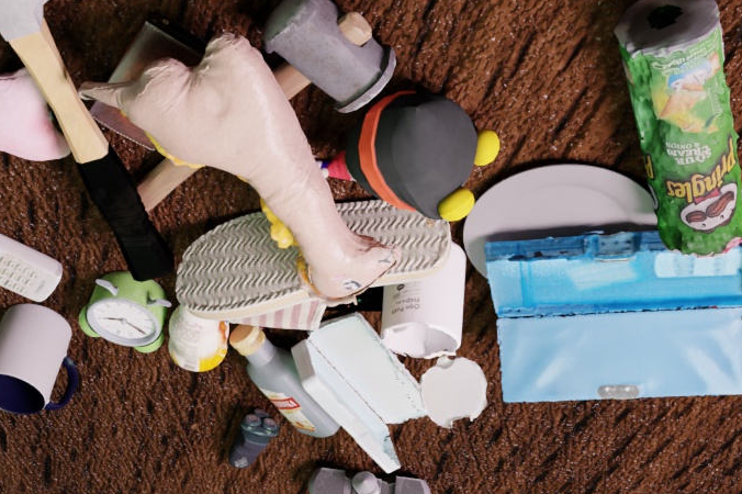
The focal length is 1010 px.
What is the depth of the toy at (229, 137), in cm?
81.5
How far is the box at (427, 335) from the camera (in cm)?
94.0
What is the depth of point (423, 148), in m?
0.775
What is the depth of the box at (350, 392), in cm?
110.5
